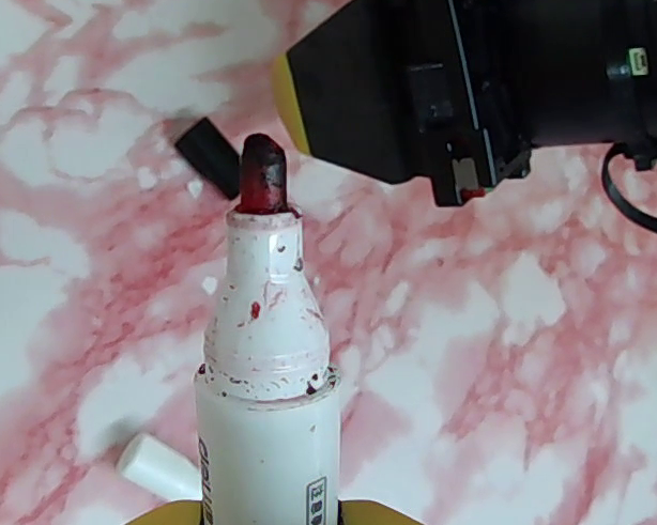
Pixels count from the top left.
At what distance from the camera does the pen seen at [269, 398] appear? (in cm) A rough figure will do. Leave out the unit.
7

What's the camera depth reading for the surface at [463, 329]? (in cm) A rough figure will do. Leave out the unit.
32

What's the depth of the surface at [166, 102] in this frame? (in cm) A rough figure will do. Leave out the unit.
27

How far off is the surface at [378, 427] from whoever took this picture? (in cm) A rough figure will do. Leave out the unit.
29

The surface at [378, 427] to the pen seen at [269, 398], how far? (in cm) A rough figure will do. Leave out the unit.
23

